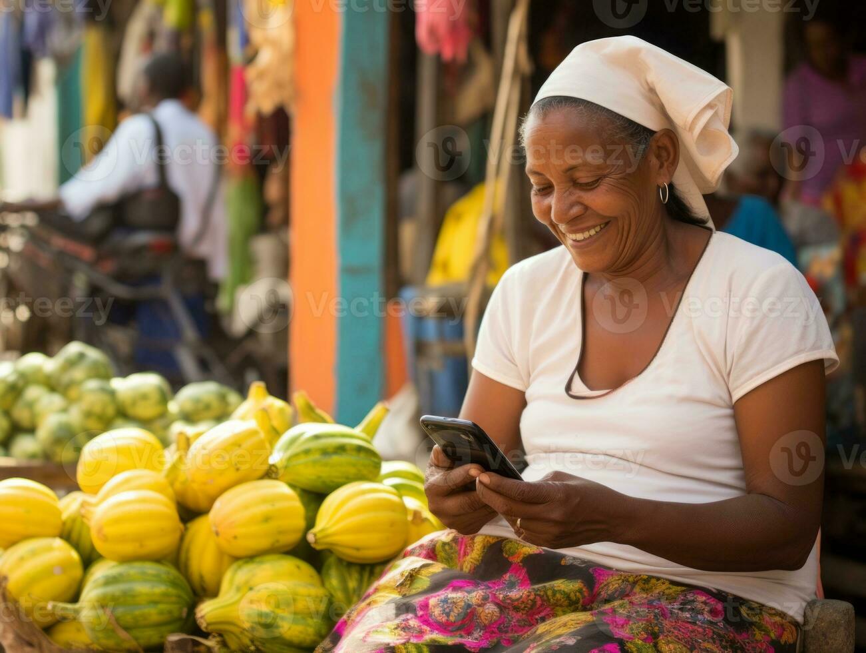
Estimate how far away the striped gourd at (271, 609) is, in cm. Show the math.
Endpoints: (196, 607), (329, 607)
Physical size ~ 29.6 cm
Size in pixels = 329 - 196 = 133 px
Focal length ~ 1000 px
Distance = focal length * physical size / size in pixels = 1000 * 29.6 / 133 = 222.6 cm
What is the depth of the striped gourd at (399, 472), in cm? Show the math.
Endpoints: (380, 472), (424, 475)
Physical size ~ 12.5 cm
Size in pixels = sqrt((424 - 380)**2 + (475 - 472)**2) = 44 px
Distance = focal length * physical size / size in pixels = 1000 * 12.5 / 44 = 284.1 cm
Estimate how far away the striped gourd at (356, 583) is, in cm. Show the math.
Endpoints: (333, 554), (334, 620)
Physical size ~ 15.7 cm
Size in pixels = sqrt((334 - 333)**2 + (620 - 554)**2) = 66 px
Distance = focal length * physical size / size in pixels = 1000 * 15.7 / 66 = 237.9 cm
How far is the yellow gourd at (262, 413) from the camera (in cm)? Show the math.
Endpoints: (247, 394), (292, 425)
Physical size ~ 16.3 cm
Size in pixels = sqrt((292 - 247)**2 + (425 - 394)**2) = 55 px
Distance = focal length * physical size / size in pixels = 1000 * 16.3 / 55 = 296.4 cm
